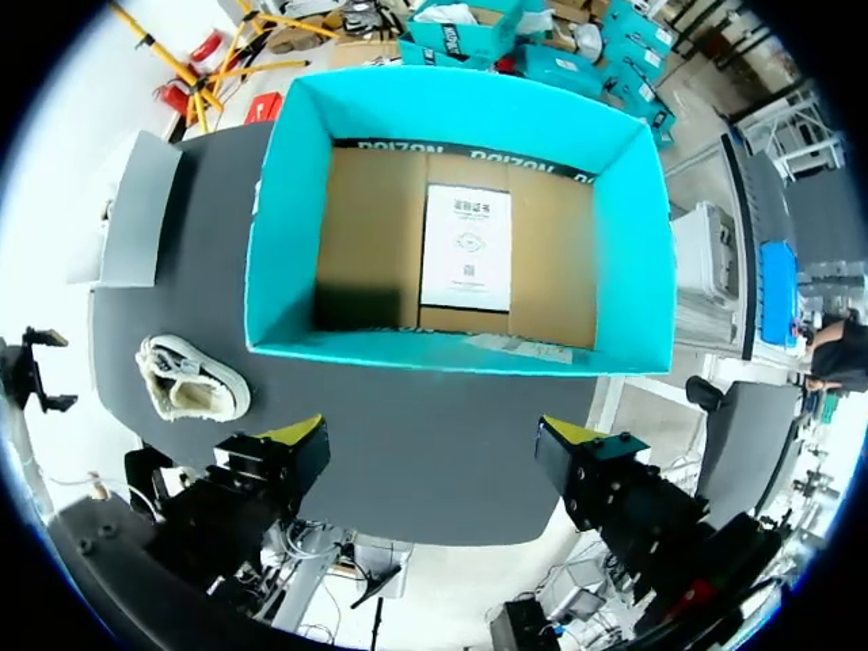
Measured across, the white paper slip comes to 114 millimetres.
